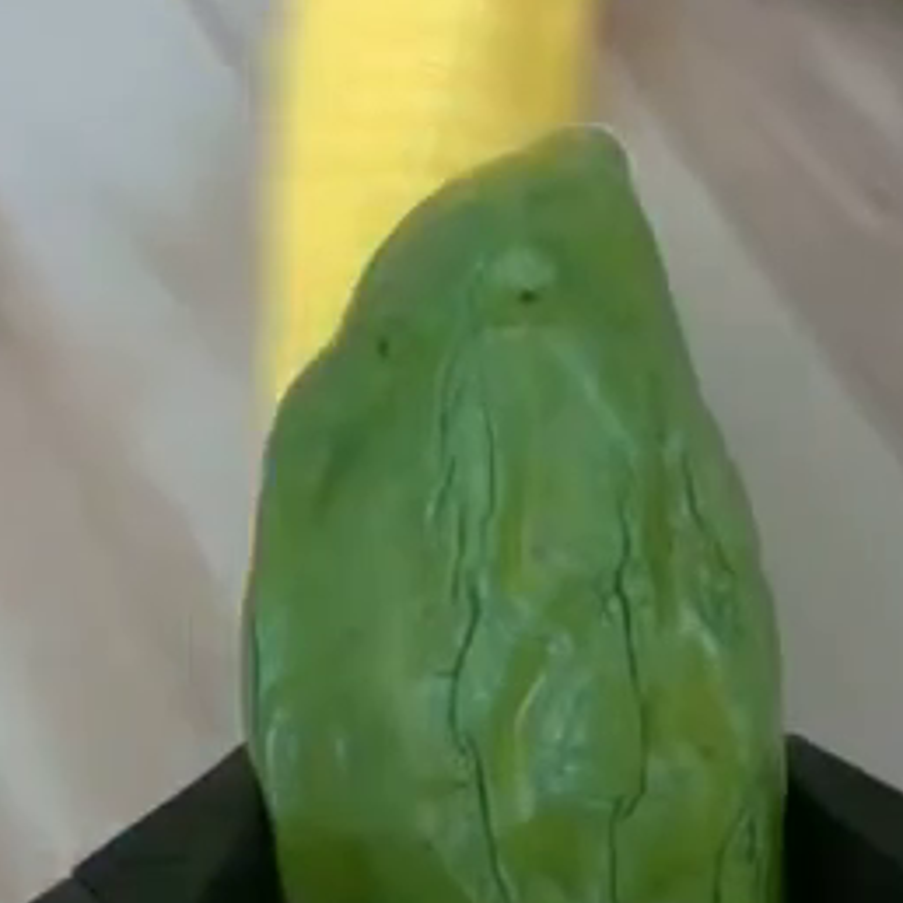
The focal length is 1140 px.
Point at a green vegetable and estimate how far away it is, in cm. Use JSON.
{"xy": [523, 694], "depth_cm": 7.6}
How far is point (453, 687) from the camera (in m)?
0.08
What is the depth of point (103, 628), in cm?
16.8
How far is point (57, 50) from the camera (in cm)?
17.3
